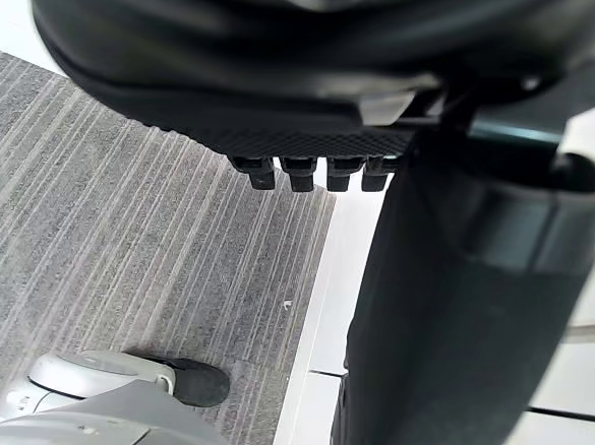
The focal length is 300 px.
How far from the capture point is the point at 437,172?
4.8 centimetres

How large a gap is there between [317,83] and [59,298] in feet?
2.151

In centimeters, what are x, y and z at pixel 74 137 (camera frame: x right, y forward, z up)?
(-43.8, 64.0, 16.6)

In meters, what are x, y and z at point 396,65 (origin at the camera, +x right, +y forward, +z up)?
(0.015, 0.046, 0.023)

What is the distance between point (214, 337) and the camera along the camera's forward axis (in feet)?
1.913

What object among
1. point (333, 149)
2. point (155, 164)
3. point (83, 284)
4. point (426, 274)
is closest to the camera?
point (426, 274)

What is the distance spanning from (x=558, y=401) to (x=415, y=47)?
0.647ft

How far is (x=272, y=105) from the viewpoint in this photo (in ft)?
0.175

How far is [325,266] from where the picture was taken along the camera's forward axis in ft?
2.092

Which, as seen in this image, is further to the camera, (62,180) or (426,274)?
(62,180)

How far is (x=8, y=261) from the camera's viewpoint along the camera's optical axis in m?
0.538

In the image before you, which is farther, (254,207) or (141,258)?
(254,207)

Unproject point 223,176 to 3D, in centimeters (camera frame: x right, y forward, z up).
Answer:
(-16.5, 70.2, 10.3)

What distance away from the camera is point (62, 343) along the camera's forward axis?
20.35 inches

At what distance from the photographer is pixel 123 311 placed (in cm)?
55.8

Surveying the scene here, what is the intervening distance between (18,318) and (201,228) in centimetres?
32.4

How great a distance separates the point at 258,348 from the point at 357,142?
0.602 metres

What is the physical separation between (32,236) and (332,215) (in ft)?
1.897

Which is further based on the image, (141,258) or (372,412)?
(141,258)

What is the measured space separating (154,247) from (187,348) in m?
0.204

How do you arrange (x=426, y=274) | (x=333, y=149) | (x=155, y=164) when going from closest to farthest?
(x=426, y=274), (x=333, y=149), (x=155, y=164)

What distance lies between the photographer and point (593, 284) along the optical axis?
15.1 centimetres

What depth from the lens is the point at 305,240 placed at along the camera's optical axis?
2.319 ft
